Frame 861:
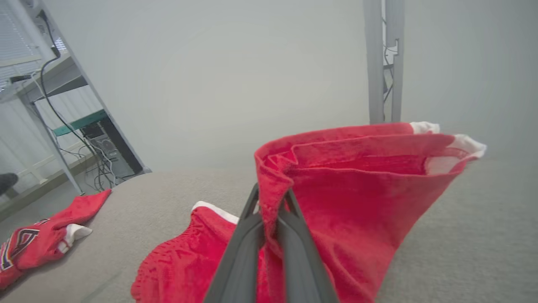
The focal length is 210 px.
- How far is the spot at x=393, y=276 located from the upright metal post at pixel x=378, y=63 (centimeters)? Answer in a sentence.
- The Euclidean distance from the spot at x=393, y=276 to the upright metal post at pixel x=378, y=63 measures 46.8 centimeters.
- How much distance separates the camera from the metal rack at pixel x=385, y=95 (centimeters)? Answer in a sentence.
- Looking through the camera, the metal rack at pixel x=385, y=95 is about 49.7 centimeters away.
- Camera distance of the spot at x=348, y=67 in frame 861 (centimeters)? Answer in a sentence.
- The scene depth at the spot at x=348, y=67 in frame 861 is 48.5 centimeters.
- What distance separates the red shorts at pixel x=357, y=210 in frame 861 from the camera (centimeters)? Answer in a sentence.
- From where the picture was taken, the red shorts at pixel x=357, y=210 in frame 861 is about 13.4 centimeters away.
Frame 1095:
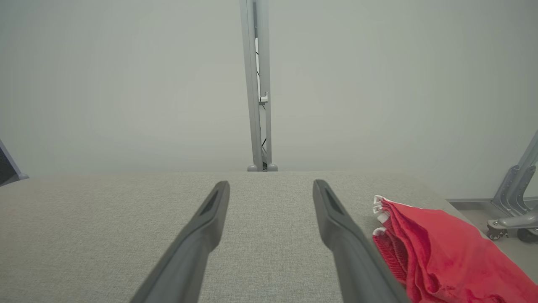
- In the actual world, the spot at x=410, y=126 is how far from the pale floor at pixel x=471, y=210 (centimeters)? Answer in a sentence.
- The actual distance between the spot at x=410, y=126 and the pale floor at pixel x=471, y=210 is close to 52.9 centimeters.
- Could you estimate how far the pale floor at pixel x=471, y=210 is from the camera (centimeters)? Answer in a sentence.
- The pale floor at pixel x=471, y=210 lies at roughly 85.6 centimeters from the camera.
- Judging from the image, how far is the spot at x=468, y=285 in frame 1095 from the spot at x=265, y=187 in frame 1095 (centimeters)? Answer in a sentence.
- The actual distance between the spot at x=468, y=285 in frame 1095 and the spot at x=265, y=187 in frame 1095 is close to 31.5 centimeters.
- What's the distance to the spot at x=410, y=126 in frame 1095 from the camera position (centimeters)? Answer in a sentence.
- The distance between the camera and the spot at x=410, y=126 in frame 1095 comes out to 69.6 centimeters.
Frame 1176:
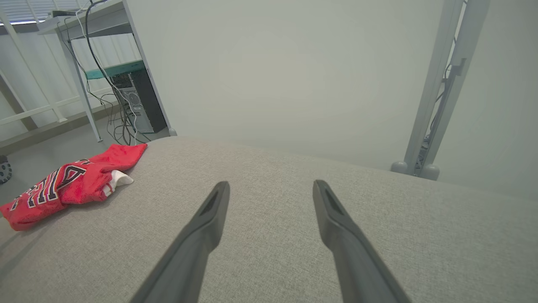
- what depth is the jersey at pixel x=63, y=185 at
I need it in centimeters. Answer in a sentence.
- The estimated depth of the jersey at pixel x=63, y=185 from the camera is 31.3 centimeters.
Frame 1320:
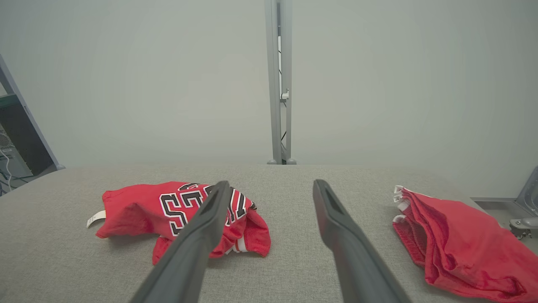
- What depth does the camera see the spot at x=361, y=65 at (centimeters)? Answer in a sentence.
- From the lens, the spot at x=361, y=65 is about 63.0 centimeters away.
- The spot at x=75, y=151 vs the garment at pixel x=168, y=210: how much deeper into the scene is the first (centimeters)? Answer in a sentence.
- The extra depth of the spot at x=75, y=151 over the garment at pixel x=168, y=210 is 60.4 centimeters.
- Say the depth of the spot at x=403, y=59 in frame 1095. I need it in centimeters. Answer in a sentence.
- The distance between the lens and the spot at x=403, y=59 in frame 1095 is 60.0 centimeters.
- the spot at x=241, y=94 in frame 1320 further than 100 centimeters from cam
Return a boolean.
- False
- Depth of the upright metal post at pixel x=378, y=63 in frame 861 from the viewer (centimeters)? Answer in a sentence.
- The scene depth at the upright metal post at pixel x=378, y=63 in frame 861 is 46.5 centimeters.
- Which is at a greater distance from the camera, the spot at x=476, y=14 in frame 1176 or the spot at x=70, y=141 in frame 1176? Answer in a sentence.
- Between the spot at x=476, y=14 in frame 1176 and the spot at x=70, y=141 in frame 1176, the more distant from the lens is the spot at x=70, y=141 in frame 1176.
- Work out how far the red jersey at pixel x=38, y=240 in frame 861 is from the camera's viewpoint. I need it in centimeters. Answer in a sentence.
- The red jersey at pixel x=38, y=240 in frame 861 is at a depth of 29.8 centimeters.
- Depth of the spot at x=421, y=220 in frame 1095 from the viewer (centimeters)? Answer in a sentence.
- The spot at x=421, y=220 in frame 1095 is at a depth of 25.7 centimeters.
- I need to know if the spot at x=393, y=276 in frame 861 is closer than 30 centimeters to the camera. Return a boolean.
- True
